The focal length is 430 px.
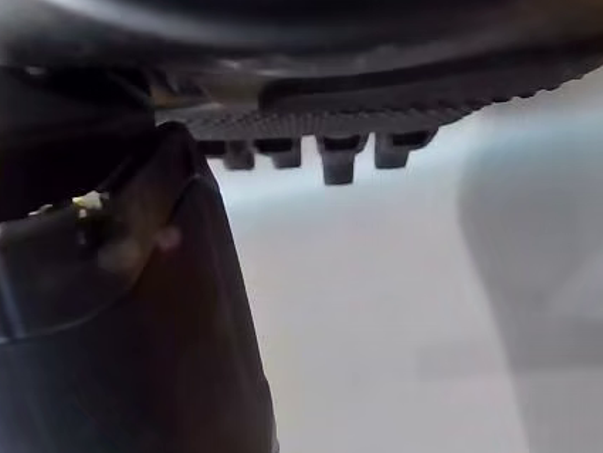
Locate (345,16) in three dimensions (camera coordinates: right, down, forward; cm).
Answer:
(0.6, -2.7, 5.5)

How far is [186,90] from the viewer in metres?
0.067

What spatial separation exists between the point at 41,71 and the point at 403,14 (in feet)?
0.169

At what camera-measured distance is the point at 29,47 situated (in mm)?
56

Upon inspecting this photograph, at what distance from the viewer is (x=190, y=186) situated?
69 millimetres

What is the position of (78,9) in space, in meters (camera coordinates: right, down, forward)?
(-0.028, -0.028, 0.051)

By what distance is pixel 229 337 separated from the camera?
73mm

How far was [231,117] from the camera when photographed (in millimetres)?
78

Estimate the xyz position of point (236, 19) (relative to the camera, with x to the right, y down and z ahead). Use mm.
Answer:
(-8, -27, 53)

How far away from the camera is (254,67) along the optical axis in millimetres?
59

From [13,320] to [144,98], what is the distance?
3.6cm

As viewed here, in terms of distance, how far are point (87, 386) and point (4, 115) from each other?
40 millimetres

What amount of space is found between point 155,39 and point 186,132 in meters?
0.018

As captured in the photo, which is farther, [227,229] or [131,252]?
[227,229]

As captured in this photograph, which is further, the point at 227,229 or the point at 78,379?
the point at 227,229

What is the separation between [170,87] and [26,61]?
0.021 meters

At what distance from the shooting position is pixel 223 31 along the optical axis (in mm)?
54

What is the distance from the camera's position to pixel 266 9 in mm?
53

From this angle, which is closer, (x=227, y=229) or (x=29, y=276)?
(x=29, y=276)

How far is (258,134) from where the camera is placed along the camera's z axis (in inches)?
3.48
